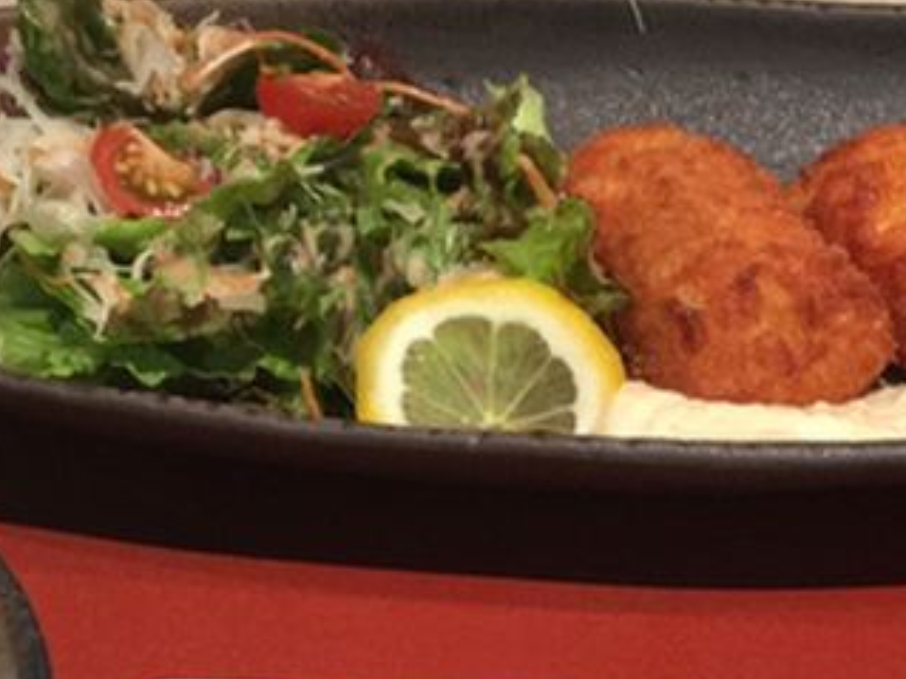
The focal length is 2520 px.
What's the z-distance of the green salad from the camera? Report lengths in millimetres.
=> about 458mm
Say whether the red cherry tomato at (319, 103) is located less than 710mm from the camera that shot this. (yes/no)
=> yes
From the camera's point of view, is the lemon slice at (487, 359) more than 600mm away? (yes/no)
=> no
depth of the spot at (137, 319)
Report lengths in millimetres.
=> about 427mm
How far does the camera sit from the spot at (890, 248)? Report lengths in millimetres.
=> about 455mm
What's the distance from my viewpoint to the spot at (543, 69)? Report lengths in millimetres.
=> about 501mm
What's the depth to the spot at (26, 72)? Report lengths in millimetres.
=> about 469mm
